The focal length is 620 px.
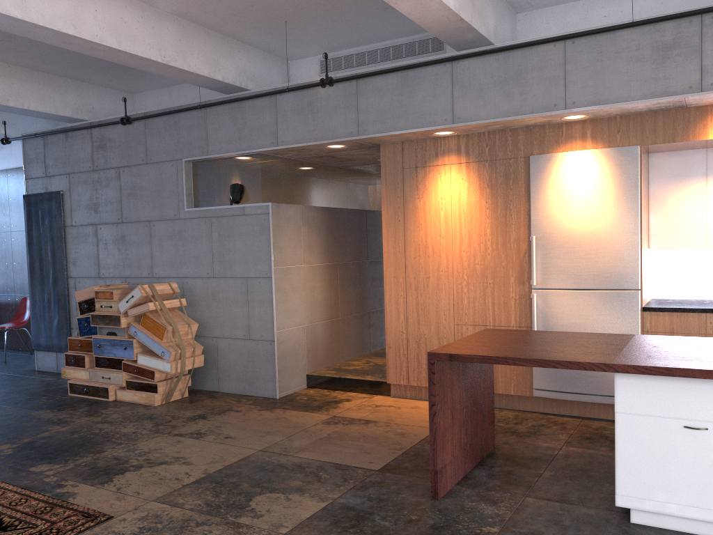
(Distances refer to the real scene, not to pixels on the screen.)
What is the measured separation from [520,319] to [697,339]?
6.45ft

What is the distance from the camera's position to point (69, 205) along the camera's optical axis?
27.2 ft

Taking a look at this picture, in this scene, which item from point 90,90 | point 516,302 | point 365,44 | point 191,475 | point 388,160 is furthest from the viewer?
point 90,90

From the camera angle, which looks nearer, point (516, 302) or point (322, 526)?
point (322, 526)

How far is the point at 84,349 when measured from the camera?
7.26 meters

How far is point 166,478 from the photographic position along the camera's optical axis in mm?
4487

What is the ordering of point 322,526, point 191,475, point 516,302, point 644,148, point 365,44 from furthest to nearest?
1. point 365,44
2. point 516,302
3. point 644,148
4. point 191,475
5. point 322,526

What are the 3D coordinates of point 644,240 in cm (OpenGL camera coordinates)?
(234, 36, -551)

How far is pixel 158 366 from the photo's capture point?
660cm

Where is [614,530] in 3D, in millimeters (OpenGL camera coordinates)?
(1314, -1413, -3493)

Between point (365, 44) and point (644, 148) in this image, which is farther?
point (365, 44)

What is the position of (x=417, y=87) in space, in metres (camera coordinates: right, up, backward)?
(0.32, 1.80, -5.74)

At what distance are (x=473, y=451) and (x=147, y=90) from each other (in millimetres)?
7171

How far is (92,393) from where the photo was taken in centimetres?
703

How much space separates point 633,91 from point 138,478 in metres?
4.78

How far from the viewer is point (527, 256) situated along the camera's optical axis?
230 inches

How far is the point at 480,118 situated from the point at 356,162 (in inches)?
106

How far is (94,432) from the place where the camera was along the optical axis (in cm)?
571

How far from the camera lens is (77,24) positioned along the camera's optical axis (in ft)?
16.9

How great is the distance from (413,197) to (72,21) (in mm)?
3413

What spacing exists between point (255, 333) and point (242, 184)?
5.53 ft

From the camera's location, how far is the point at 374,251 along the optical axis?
8.66 metres

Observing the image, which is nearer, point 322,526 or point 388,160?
point 322,526
